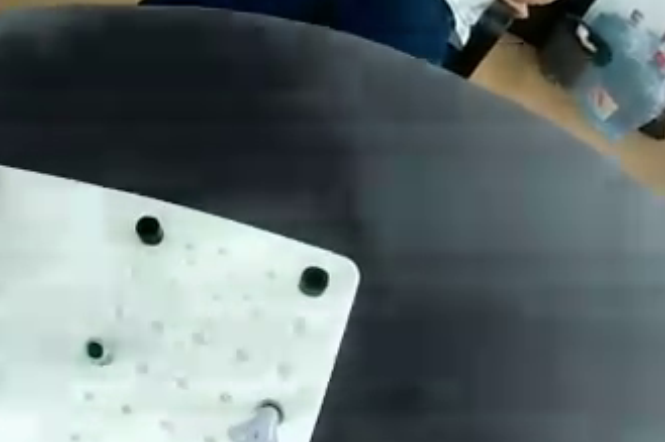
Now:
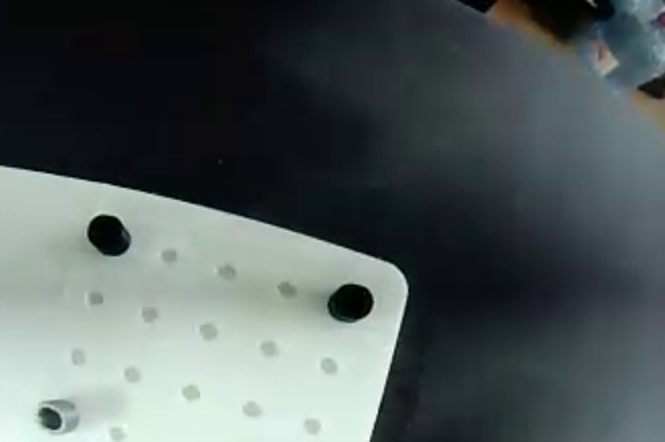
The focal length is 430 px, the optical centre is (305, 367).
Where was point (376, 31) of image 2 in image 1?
[353, 90]
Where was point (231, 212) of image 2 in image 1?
[236, 221]
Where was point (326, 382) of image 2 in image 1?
[295, 338]
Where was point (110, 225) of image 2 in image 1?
[151, 223]
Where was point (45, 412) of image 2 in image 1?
[92, 346]
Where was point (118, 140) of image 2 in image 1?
[157, 166]
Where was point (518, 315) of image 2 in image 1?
[454, 303]
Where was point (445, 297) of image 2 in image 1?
[392, 286]
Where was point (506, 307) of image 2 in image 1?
[443, 297]
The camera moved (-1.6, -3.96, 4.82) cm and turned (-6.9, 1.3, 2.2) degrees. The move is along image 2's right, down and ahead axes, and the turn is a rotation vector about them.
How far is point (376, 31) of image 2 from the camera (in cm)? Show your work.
Match in image 1: (353, 90)
Lens distortion: too large to triangulate
Depth by eye ≈ 15.2 cm
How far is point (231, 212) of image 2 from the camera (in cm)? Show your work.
Match in image 1: (236, 221)
Lens distortion: too large to triangulate
Depth by eye ≈ 14.0 cm
